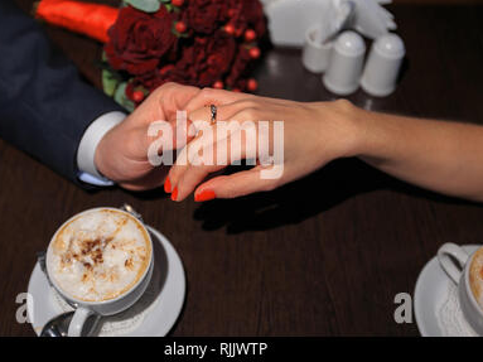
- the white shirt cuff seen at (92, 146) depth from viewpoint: 30.0 inches
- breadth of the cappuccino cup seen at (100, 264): 3.7 inches
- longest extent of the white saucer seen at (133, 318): 5.8 inches
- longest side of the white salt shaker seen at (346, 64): 2.9 inches
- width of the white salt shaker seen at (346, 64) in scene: 1.5 inches
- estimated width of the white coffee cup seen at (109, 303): 3.5 inches
